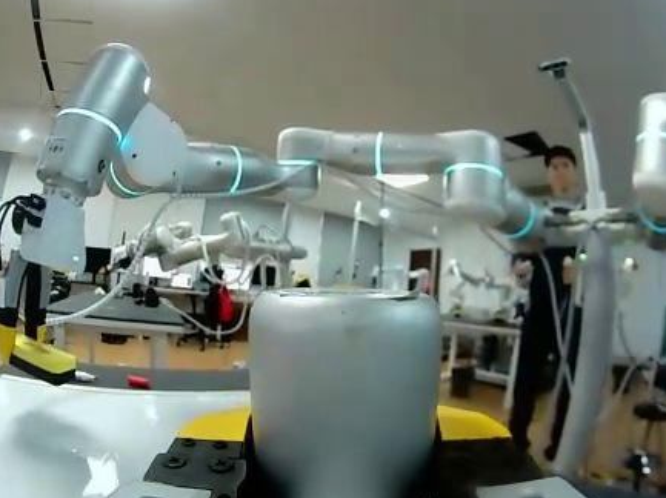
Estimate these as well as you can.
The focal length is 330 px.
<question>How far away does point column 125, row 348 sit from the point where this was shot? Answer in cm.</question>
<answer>302.9 cm.</answer>
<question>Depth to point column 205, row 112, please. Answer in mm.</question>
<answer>3073 mm.</answer>
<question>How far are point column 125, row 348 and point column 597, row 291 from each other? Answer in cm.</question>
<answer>401.7 cm.</answer>
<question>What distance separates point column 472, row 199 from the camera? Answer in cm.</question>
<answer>58.3 cm.</answer>
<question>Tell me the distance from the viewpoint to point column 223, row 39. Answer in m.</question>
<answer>1.958 m.</answer>
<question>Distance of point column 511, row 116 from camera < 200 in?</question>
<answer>Yes.</answer>
